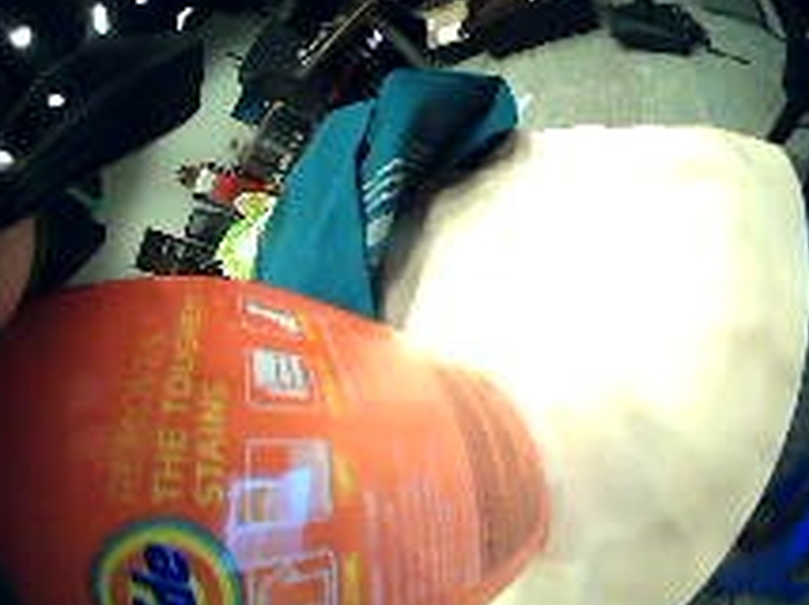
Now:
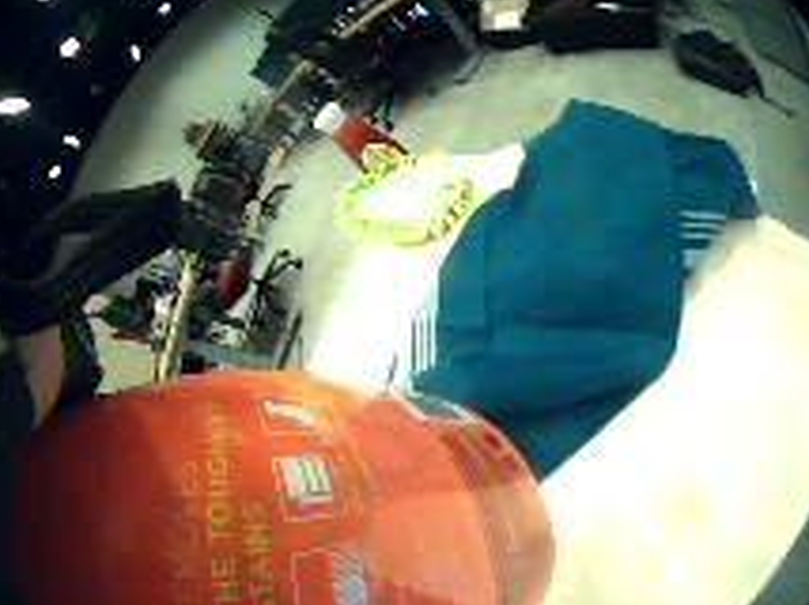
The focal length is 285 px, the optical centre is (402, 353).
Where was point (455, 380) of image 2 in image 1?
hidden
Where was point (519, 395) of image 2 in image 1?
hidden
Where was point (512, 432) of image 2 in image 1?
hidden
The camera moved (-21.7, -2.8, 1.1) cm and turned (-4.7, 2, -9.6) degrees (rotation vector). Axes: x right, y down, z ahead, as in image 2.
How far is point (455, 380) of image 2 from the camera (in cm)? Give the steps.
Match in image 1: hidden, so can't triangulate
Estimated depth ≈ 23.5 cm
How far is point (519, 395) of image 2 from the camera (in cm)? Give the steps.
Match in image 1: hidden, so can't triangulate
Estimated depth ≈ 20.6 cm
